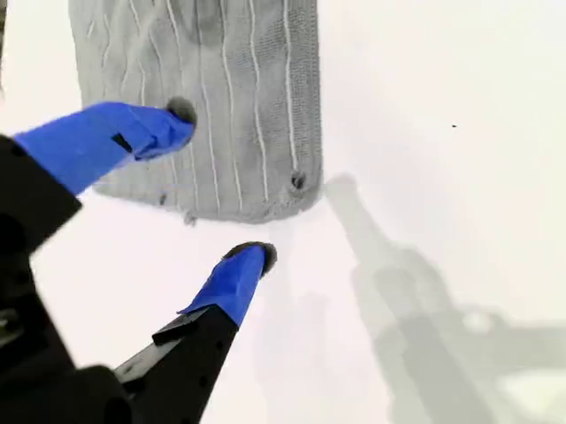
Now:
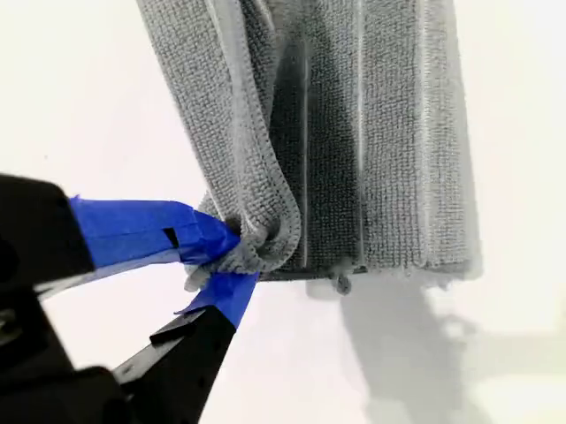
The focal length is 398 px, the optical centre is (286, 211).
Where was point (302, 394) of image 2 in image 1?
out of view
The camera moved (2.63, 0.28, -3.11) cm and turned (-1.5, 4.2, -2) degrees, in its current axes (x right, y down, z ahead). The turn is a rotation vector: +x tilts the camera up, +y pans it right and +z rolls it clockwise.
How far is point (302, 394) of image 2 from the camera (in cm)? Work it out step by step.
Match in image 1: out of view, so can't triangulate
Estimated depth ≈ 22.3 cm
